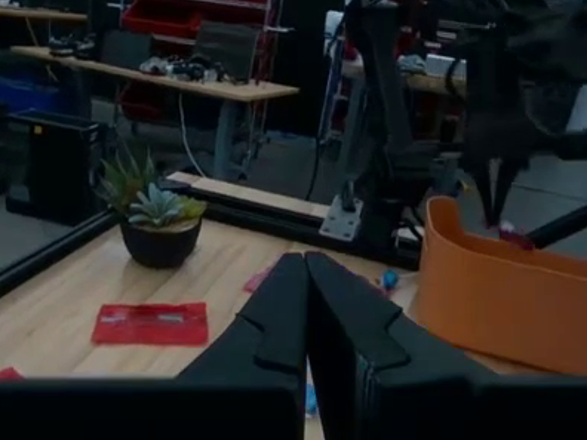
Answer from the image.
1. In standard image coordinates, is the x value of the red packet @ x=129, y=323 less than half the image width?
A: no B: yes
B
2. If this image were displayed normally, would the red packet @ x=129, y=323 show up on the left or right half?
A: left B: right
A
3. If this photo were printed across a two-page spread, which page would the plant @ x=159, y=208 be on, right or left?
A: left B: right
A
